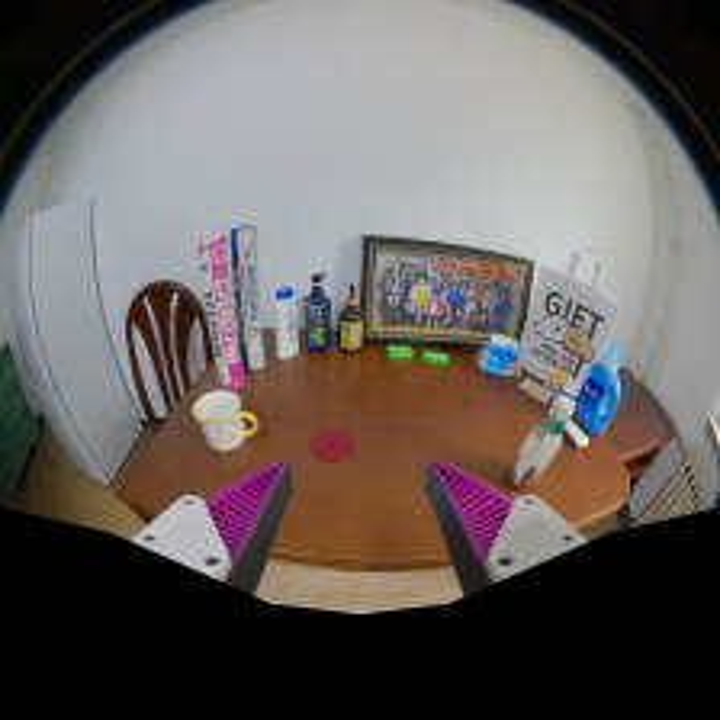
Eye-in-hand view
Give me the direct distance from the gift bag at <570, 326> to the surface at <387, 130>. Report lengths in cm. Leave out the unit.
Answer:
83.1
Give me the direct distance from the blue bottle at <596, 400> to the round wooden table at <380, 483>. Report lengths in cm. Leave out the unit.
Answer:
61.2
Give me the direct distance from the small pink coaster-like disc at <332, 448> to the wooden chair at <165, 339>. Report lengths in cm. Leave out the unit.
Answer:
77.8
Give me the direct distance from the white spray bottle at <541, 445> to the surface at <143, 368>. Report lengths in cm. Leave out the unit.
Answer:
131.4
